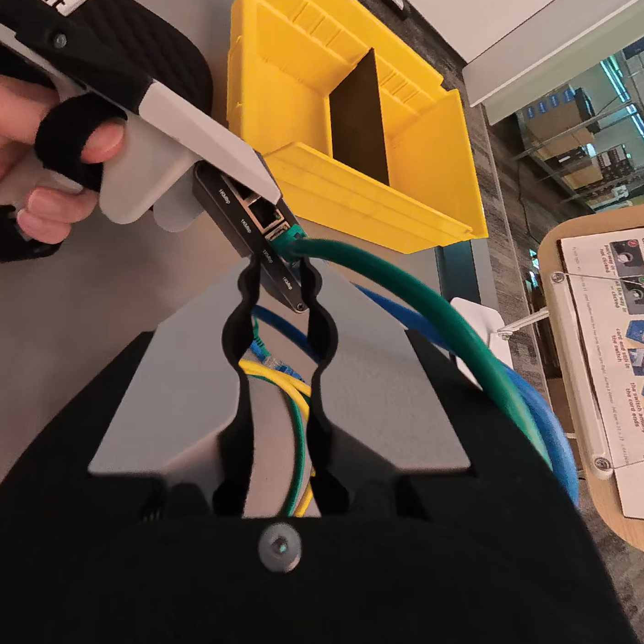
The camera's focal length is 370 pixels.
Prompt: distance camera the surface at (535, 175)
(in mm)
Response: Depth: 3778 mm.

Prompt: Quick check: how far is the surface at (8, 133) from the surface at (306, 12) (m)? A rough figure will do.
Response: They're about 0.33 m apart.

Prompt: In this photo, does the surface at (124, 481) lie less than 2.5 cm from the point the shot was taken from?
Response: no

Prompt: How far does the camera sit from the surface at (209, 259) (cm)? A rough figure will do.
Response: The surface at (209, 259) sits about 30 cm away.

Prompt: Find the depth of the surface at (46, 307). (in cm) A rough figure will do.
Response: Roughly 21 cm from the viewpoint.

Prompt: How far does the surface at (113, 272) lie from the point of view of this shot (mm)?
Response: Around 245 mm.

